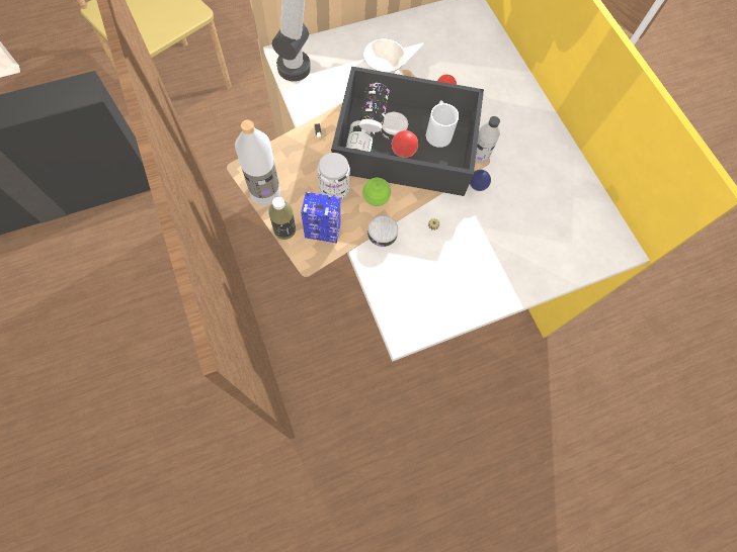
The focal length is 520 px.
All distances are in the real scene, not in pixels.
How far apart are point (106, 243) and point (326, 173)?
145.3 centimetres

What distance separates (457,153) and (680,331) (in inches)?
59.00

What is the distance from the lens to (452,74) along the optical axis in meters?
1.71

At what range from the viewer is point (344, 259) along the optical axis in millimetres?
2395

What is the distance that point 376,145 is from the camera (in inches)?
62.68

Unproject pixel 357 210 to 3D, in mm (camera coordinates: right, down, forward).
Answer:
(-31, -190, 1511)

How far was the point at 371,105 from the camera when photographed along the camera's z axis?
1.47 metres

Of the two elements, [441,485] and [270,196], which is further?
[441,485]

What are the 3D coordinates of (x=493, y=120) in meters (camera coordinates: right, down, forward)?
(0.348, -0.433, 1.446)

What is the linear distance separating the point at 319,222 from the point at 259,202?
0.762ft

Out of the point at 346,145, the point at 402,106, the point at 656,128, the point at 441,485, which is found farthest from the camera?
the point at 441,485

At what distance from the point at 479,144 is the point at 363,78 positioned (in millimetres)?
402

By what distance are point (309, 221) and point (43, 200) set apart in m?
1.54

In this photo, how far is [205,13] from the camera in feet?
7.51

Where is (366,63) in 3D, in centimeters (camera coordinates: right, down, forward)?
(-0.5, -68.2, 166.1)

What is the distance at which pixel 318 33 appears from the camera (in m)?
1.75

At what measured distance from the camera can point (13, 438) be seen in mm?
2053

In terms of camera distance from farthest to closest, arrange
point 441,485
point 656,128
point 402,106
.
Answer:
1. point 441,485
2. point 402,106
3. point 656,128

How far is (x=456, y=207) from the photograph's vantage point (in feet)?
5.03

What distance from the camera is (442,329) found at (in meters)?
1.40

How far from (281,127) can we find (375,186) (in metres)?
0.85

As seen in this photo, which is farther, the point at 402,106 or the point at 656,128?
the point at 402,106

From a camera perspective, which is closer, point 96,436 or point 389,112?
point 389,112
